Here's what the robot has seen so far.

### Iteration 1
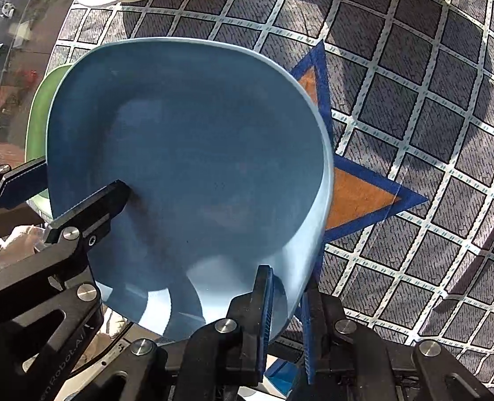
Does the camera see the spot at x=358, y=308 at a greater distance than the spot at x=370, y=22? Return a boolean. True

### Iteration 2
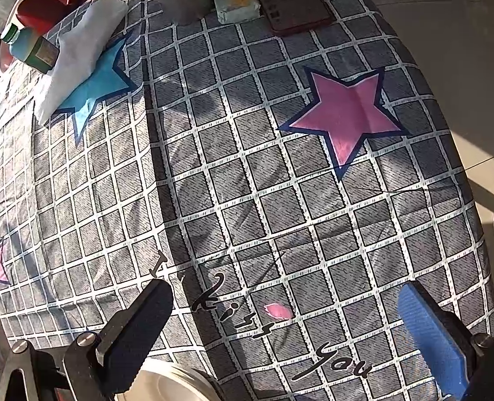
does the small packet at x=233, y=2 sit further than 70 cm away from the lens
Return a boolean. False

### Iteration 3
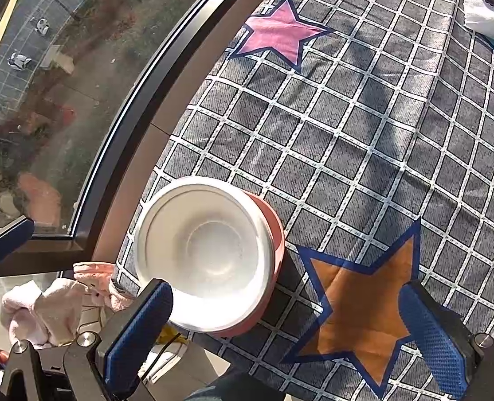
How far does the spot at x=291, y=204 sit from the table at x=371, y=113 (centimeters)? 13.4 cm
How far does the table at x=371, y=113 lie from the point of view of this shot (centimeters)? 26.6 cm
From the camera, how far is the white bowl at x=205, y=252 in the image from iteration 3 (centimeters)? 26.6 cm
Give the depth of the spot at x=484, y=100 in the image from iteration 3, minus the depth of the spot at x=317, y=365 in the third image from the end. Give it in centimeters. 16.4 cm
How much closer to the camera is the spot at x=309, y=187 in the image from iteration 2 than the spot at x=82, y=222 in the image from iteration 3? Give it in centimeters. 50.3 cm
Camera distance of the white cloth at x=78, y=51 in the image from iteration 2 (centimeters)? 29.3 cm
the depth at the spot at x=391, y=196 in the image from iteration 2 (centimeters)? 22.8 cm
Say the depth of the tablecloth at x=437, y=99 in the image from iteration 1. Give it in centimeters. 18.4 cm
